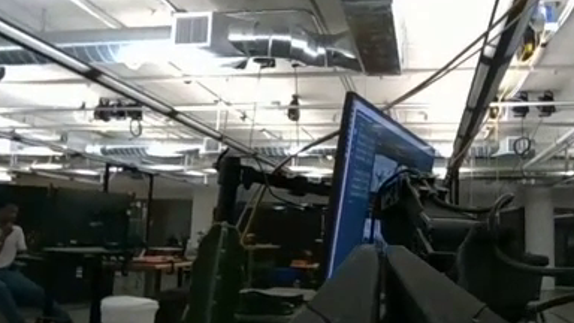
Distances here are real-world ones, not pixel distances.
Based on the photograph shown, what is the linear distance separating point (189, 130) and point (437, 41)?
295.7cm

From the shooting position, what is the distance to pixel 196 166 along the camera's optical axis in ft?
18.020

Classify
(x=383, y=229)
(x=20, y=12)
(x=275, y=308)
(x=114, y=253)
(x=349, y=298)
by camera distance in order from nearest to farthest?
(x=349, y=298), (x=383, y=229), (x=275, y=308), (x=20, y=12), (x=114, y=253)

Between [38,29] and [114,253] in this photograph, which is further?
[114,253]

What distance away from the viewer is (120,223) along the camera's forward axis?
17.193ft

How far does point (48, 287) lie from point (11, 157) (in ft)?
5.512

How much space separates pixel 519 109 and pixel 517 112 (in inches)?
1.31

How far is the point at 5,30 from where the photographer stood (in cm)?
387.9

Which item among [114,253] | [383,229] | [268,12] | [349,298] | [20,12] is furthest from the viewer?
[114,253]

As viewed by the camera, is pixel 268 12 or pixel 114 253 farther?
pixel 114 253

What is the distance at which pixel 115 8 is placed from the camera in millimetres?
3880

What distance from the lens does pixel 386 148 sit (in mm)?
1297

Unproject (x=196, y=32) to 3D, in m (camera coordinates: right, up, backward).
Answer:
(-0.644, 0.936, -3.643)

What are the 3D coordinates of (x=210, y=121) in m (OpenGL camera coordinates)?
(-0.839, 0.436, -5.549)

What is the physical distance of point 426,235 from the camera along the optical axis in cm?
47.7

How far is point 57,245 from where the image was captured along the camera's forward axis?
4.925 m

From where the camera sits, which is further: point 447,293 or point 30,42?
point 30,42

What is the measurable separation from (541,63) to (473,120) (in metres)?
0.930

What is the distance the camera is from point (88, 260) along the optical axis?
16.364 feet

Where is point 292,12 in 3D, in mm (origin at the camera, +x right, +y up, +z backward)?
(50, 1112, -3689)

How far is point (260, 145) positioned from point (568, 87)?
128.31 inches

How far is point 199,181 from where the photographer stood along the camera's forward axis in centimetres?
556.8

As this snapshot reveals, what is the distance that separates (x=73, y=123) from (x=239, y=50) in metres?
2.743
